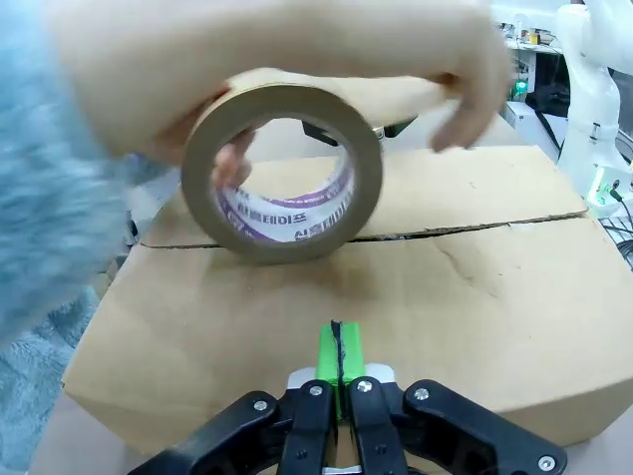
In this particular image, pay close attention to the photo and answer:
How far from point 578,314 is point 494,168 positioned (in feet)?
0.567

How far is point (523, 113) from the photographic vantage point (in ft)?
5.495

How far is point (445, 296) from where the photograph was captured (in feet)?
0.588

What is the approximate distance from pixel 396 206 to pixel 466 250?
0.235 feet

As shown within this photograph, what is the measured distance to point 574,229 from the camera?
198 mm

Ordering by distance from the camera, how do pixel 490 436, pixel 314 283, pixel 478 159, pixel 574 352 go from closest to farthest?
pixel 490 436
pixel 574 352
pixel 314 283
pixel 478 159

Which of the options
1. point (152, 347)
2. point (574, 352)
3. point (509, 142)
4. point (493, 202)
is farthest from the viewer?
point (509, 142)

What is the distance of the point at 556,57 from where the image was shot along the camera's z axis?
1629mm

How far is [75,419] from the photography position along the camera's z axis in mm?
244

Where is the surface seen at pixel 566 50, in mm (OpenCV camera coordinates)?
(483, -363, 511)

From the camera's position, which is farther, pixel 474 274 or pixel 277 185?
pixel 277 185

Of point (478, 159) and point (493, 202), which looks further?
point (478, 159)

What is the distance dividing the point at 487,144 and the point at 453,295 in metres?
0.454

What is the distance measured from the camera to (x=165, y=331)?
0.603ft

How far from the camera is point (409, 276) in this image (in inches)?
7.59

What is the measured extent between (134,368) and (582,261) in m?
0.269

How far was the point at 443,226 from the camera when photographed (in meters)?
0.236

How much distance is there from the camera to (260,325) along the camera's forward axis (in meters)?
0.180

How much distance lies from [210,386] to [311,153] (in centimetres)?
47.5

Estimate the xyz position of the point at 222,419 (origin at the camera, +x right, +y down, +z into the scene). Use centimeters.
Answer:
(-2.5, 4.9, 8.7)

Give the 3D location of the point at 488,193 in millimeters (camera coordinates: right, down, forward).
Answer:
(135, -35, 260)

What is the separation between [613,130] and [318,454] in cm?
76.4

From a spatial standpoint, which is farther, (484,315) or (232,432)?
(484,315)
